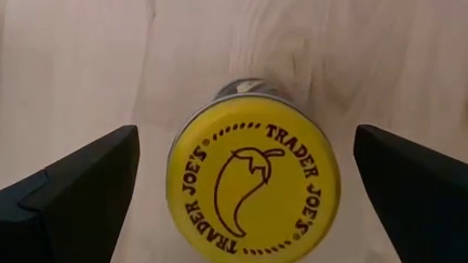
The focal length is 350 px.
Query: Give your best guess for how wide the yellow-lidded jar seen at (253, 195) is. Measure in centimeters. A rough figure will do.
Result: Best guess: 5 cm.
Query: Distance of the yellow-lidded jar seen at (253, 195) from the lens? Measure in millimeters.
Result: Approximately 90 mm.
